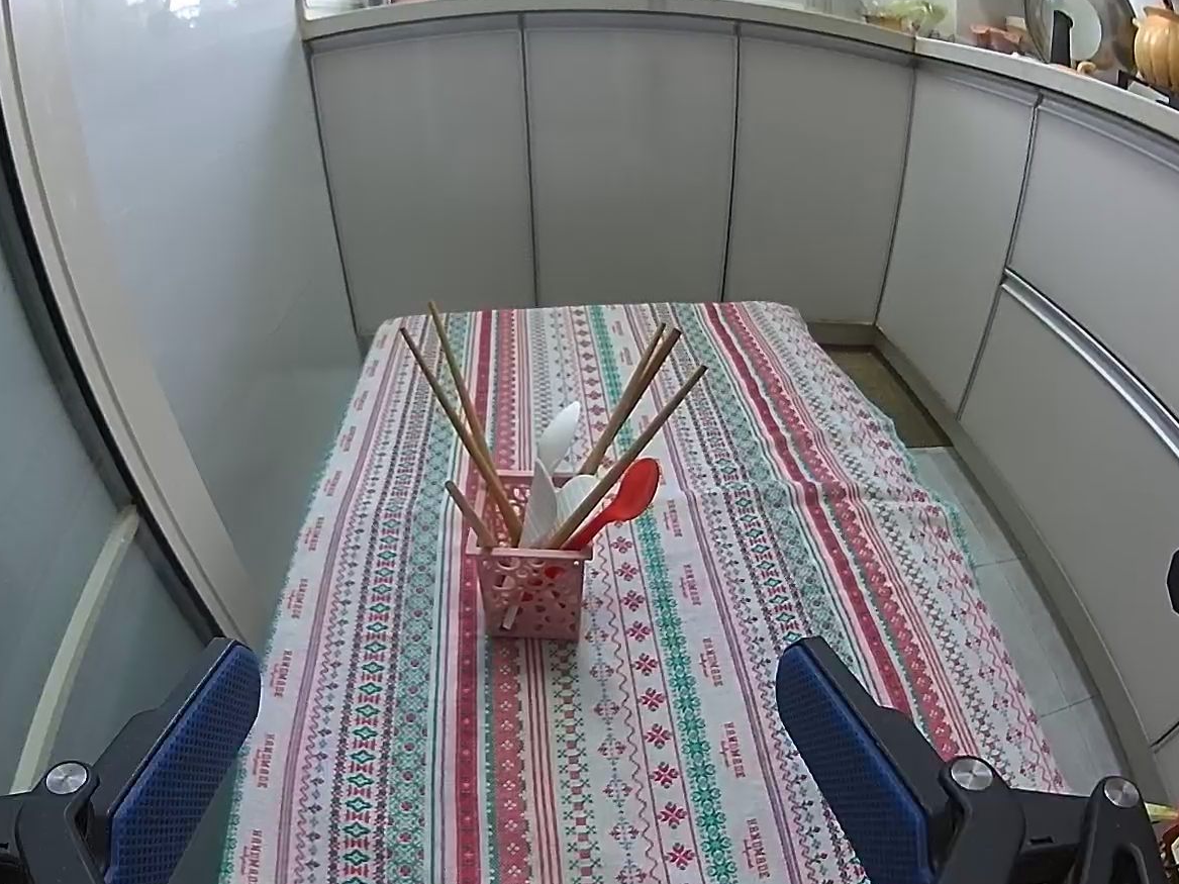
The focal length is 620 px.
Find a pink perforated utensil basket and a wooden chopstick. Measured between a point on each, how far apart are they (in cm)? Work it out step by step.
Pink perforated utensil basket: at (543, 584), depth ≈ 40.1 cm
Wooden chopstick: at (577, 519), depth ≈ 37.0 cm
Gap in the image plane ≈ 4.9 cm
Depth gap = 40.1 − 37.0 = 3.1 cm
Distance = √(gap in the image plane² + depth gap²) = √(4.9² + 3.1²) = 5.8 cm
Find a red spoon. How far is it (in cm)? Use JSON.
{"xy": [639, 483], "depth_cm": 34.4}
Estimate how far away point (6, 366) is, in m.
0.26
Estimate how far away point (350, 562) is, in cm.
50.4
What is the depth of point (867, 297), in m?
1.25
